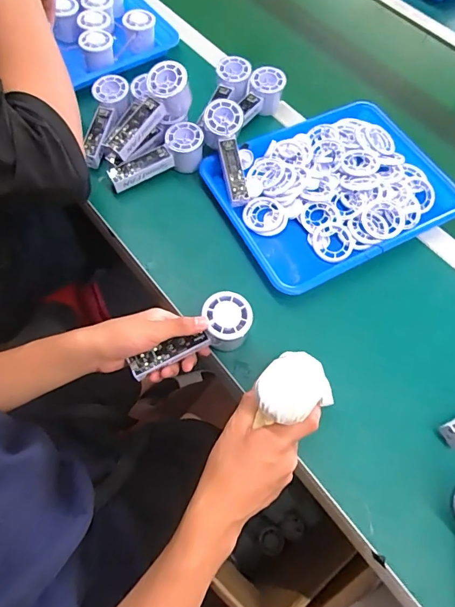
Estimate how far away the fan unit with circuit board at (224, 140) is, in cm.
62.5
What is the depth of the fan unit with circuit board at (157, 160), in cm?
63.7
